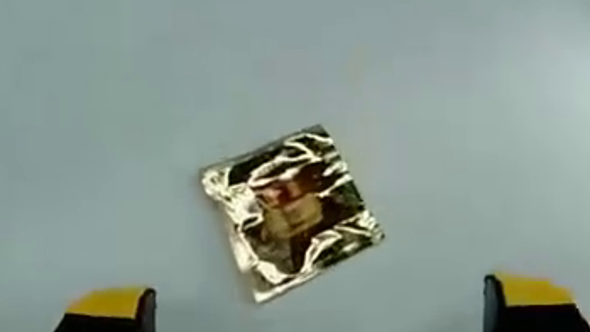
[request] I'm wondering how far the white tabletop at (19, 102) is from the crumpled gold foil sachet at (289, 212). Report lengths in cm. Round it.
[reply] Around 17 centimeters.
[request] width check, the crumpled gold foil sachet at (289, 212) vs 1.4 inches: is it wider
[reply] Yes.
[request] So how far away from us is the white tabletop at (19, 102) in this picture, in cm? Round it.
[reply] It's 16 centimeters away.
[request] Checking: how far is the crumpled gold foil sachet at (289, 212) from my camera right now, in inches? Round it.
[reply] Around 6 inches.
